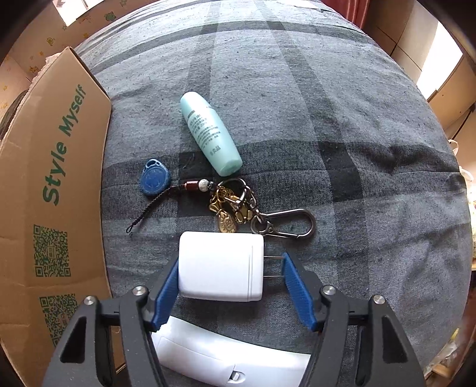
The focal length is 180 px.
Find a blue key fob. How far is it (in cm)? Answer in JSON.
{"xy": [154, 182], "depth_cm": 13.3}
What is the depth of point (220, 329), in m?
0.11
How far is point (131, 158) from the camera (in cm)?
14.4
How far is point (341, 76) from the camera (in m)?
0.15
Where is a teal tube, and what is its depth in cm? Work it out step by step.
Pixel: (207, 128)
Edge pixels: (195, 141), (224, 124)
Apparent size = √((224 - 195)² + (141 - 124)²) = 34 px
Physical size ≈ 2.4 cm
Depth = focal length × physical size / apparent size = 180 × 2.4 / 34 = 12.7 cm
